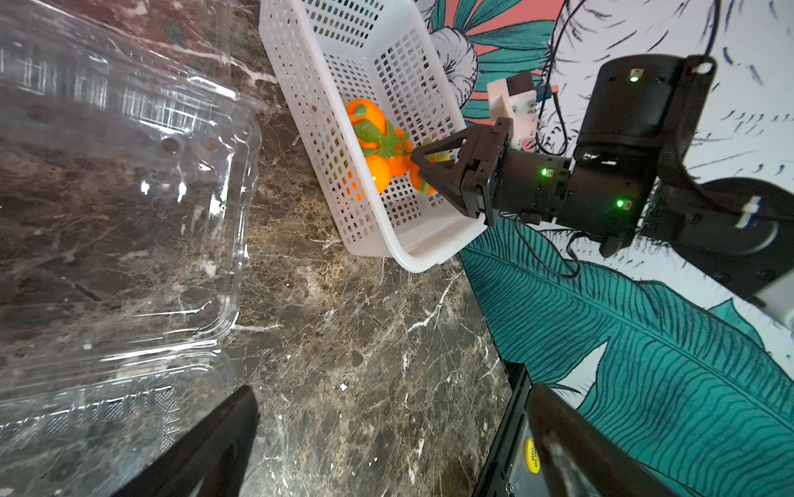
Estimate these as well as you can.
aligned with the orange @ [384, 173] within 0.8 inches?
Yes.

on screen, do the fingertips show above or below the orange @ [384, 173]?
Below.

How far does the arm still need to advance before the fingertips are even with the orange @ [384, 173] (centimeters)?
About 26.4 centimeters.

